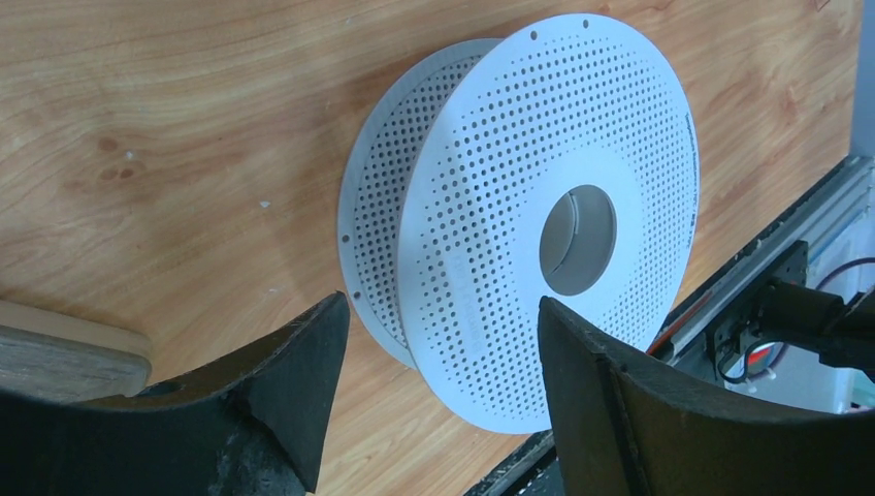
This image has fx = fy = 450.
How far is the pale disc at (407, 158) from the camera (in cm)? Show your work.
Physical span ≈ 14.3 cm
Opposite edges: (364, 324), (435, 52)
Span in the image = √((435 − 364)² + (324 − 52)²) = 281 px
Depth = focal length × physical span ÷ span in the image = 450 × 14.3 ÷ 281 = 22.9 cm
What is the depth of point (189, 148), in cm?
17.6
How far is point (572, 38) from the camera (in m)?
0.182
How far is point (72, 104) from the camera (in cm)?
15.4
